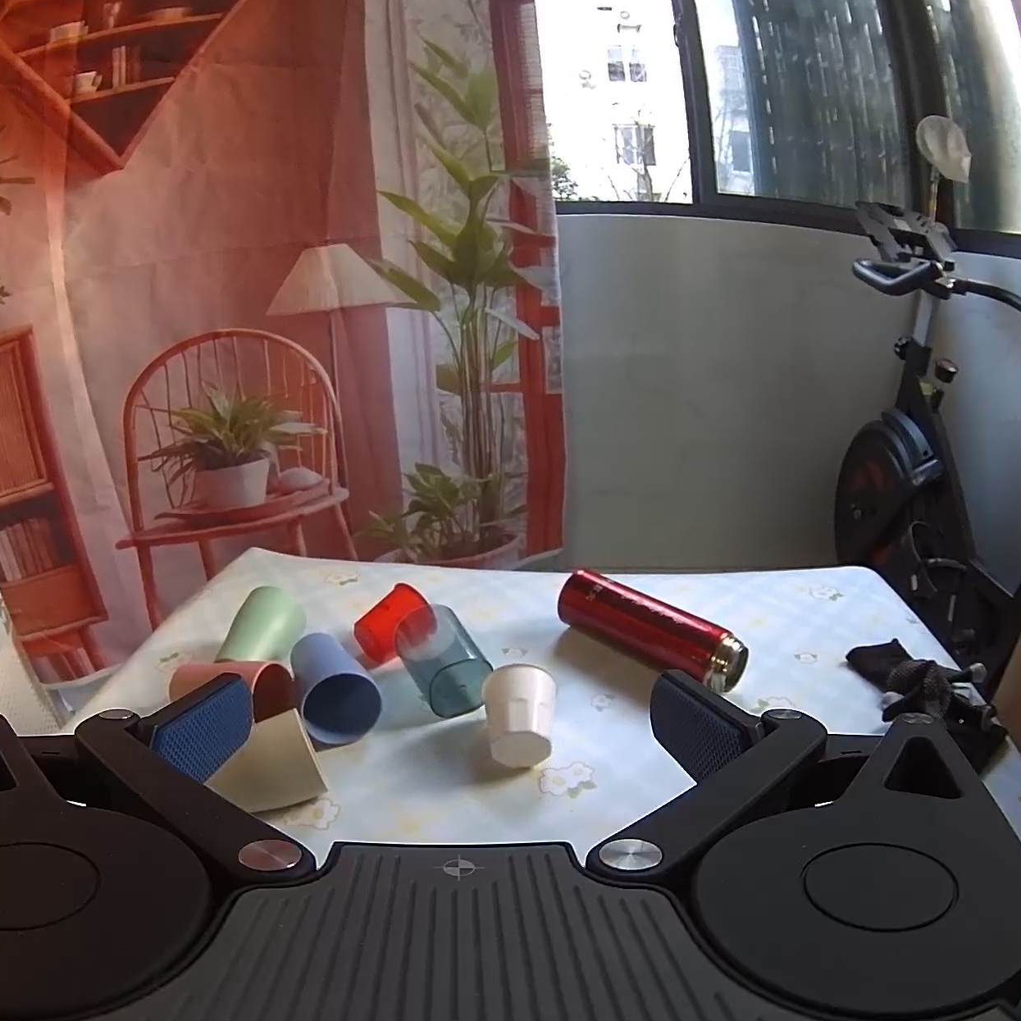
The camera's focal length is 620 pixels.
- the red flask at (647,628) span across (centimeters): 6.0
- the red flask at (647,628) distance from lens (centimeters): 54.8
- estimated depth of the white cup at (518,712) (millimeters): 453
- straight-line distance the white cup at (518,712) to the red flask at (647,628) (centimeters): 16.8
